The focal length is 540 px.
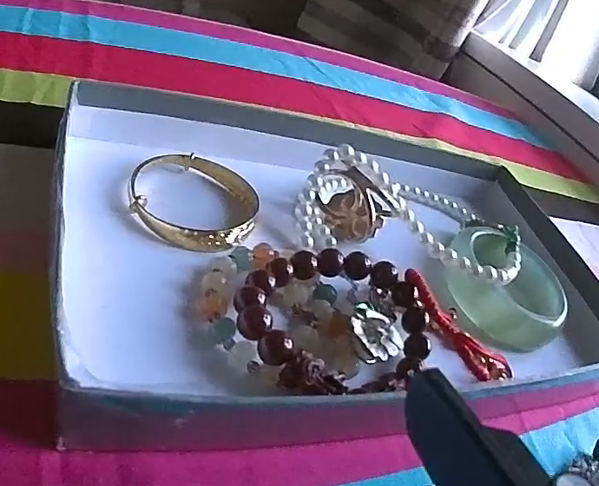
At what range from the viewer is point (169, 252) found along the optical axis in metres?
0.210

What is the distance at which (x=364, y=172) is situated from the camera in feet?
0.820

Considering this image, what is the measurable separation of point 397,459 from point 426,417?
0.083 m

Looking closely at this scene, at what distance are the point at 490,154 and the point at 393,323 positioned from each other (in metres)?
0.340

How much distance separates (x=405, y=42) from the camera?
0.868m

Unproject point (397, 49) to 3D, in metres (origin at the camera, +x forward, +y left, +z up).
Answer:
(0.893, -0.182, 0.334)

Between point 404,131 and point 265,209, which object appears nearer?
point 265,209

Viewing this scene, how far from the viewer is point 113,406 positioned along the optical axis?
12.2cm

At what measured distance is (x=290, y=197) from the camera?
0.278 metres

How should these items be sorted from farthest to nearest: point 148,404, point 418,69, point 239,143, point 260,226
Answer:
point 418,69 → point 239,143 → point 260,226 → point 148,404

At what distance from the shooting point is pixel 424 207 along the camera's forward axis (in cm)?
33.2

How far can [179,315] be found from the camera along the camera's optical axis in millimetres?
187

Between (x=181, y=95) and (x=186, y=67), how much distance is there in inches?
5.27

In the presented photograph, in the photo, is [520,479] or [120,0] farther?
[120,0]

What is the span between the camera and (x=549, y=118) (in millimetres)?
673

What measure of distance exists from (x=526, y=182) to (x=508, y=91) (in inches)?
12.58

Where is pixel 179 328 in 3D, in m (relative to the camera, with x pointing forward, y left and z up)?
(0.183, 0.042, -0.030)

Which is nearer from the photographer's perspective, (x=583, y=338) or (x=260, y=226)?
(x=260, y=226)

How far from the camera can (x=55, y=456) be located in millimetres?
130

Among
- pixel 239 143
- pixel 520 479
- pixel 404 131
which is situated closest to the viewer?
pixel 520 479

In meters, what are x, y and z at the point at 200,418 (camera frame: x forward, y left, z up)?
(0.135, 0.025, -0.047)

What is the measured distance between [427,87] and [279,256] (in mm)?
461

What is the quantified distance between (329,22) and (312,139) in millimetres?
718
